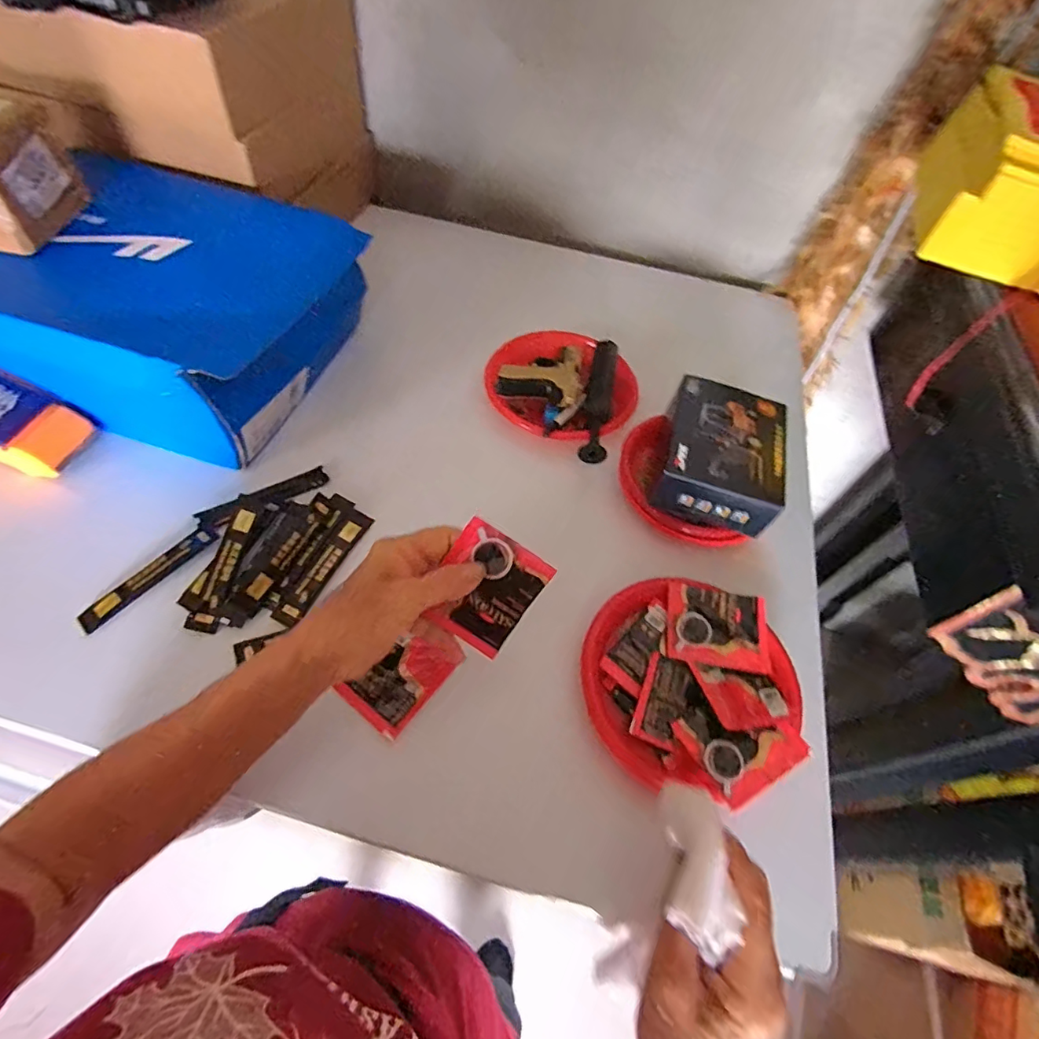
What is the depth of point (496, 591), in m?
0.344
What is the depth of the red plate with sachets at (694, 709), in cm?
40.2
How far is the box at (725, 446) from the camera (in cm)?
47.9
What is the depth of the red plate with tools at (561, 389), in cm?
56.9
